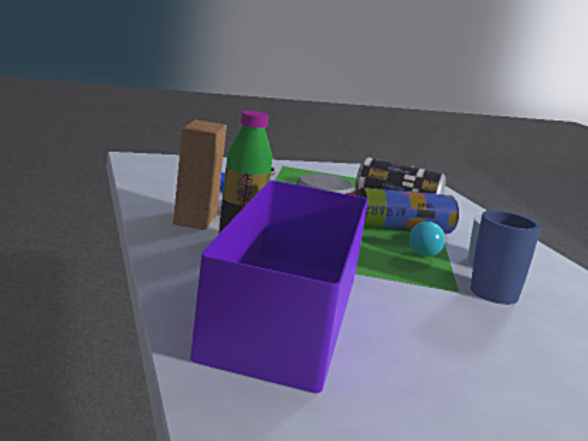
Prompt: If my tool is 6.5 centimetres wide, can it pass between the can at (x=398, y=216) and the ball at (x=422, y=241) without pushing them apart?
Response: Nope

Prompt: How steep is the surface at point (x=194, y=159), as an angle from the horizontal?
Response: 90 deg

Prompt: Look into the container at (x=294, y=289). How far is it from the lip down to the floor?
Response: 9.0 centimetres

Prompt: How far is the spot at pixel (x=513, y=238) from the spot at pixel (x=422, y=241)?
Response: 12.9 centimetres

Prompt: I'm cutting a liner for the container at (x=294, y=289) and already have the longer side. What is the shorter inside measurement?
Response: 10.6 centimetres

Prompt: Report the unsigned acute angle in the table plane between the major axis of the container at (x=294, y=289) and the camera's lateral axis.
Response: 79 deg

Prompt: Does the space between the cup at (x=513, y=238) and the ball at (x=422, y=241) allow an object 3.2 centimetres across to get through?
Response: Yep

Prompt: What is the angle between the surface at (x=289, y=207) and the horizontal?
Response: 90 deg

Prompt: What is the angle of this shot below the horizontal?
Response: 19 deg

